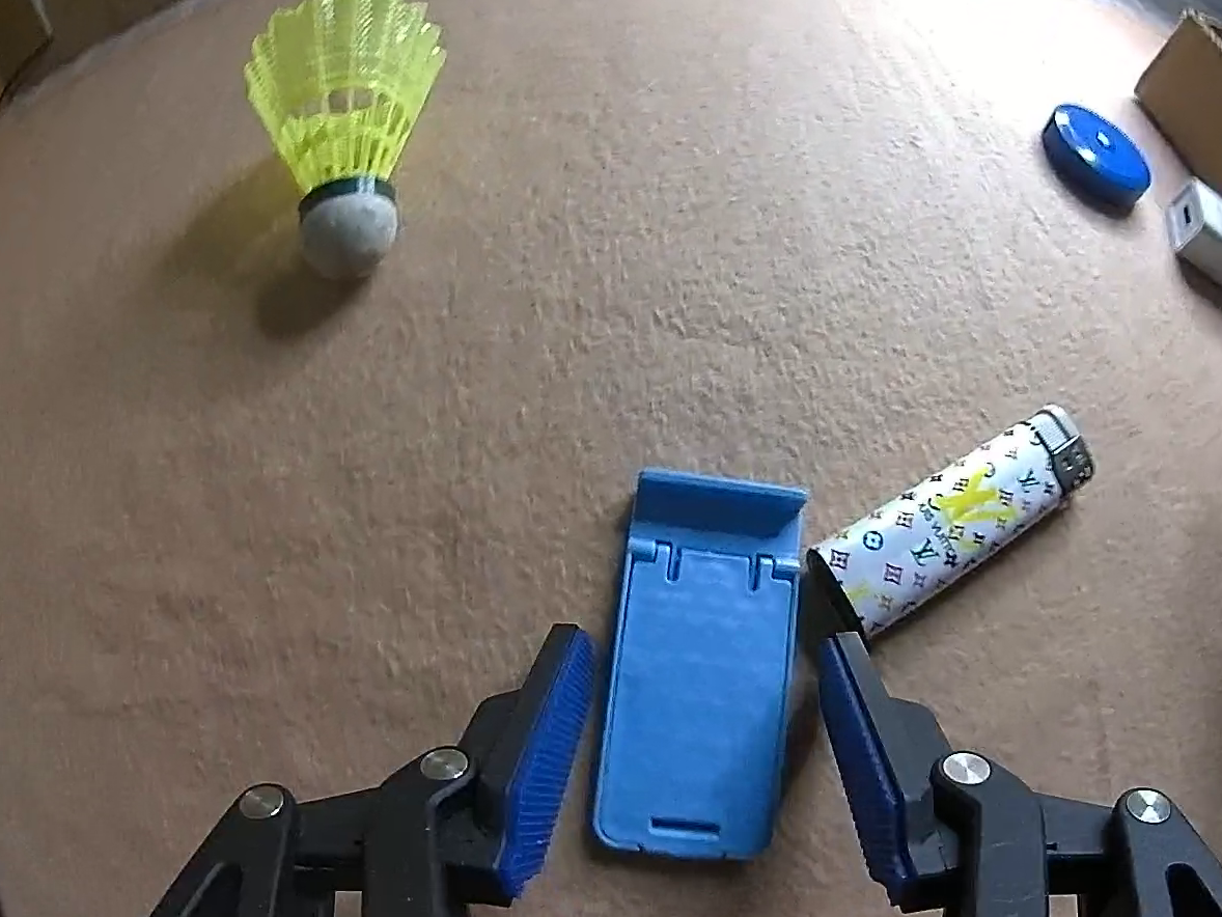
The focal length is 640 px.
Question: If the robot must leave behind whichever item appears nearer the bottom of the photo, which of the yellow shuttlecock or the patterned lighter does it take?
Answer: The yellow shuttlecock

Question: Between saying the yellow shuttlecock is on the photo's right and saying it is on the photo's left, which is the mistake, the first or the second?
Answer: The first

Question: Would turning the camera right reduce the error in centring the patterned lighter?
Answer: Yes

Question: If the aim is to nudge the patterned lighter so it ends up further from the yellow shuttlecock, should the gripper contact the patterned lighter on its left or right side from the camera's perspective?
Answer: Left

